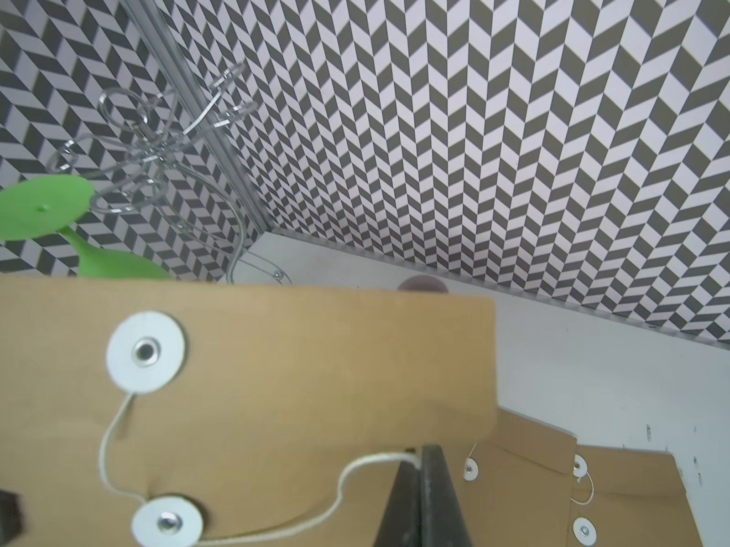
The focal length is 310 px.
(1) Which is farther away in this picture, pixel (380, 135) or pixel (192, 395)?
Solution: pixel (380, 135)
(2) what is distance between pixel (259, 399) and pixel (192, 395)
In mm, please.
Solution: 19
(3) what is distance of pixel (124, 162) to the camera
In mm, please.
Solution: 550
